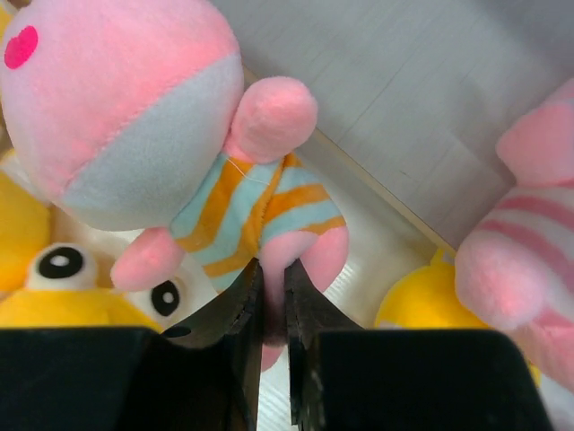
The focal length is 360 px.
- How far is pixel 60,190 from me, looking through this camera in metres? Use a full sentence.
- Looking through the camera, pixel 60,190 is about 0.117 metres away.
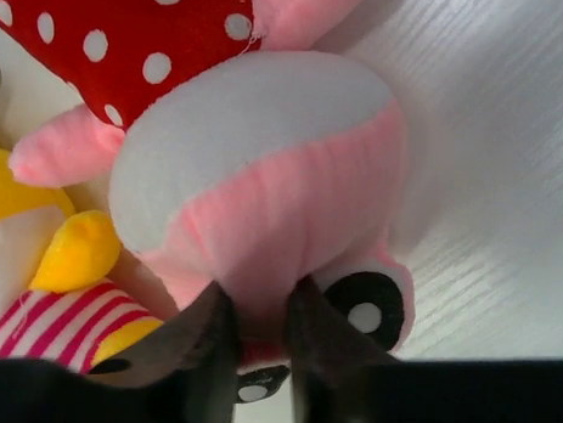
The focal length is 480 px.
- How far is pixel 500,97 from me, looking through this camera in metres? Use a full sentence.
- Looking through the camera, pixel 500,97 is about 0.165 metres away.
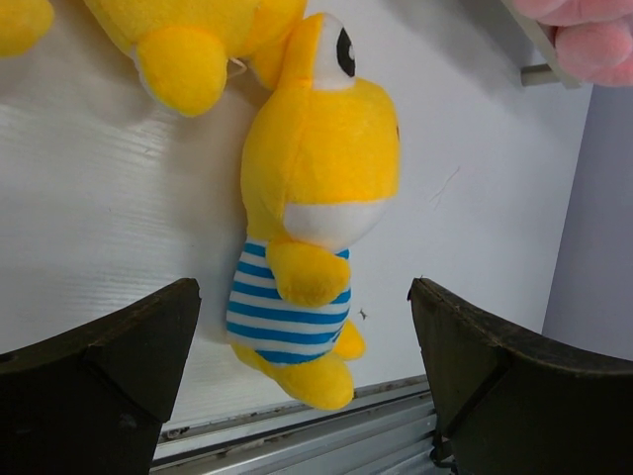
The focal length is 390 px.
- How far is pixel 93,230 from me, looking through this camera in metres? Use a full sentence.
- Looking through the camera, pixel 93,230 is about 0.195 metres away.
